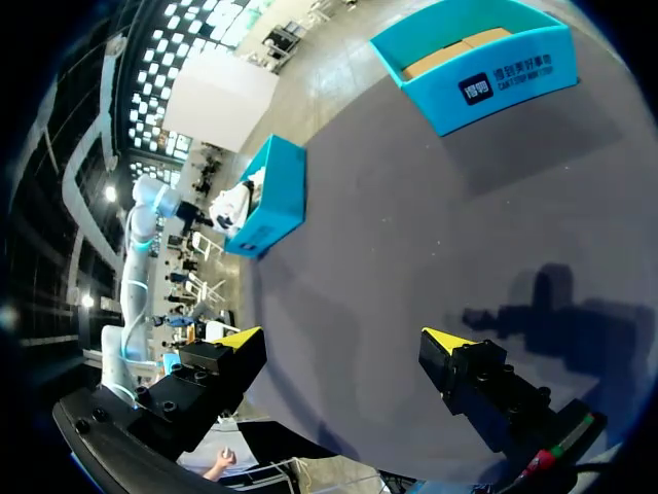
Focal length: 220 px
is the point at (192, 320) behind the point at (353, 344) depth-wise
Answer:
Yes.
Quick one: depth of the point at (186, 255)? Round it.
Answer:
21 ft.
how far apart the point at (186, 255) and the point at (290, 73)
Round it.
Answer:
22 ft.
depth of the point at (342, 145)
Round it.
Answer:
2 ft.
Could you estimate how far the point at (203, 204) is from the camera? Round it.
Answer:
21 ft.
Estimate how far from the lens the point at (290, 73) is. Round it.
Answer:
14 ft.
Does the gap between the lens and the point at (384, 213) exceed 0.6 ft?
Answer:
Yes.
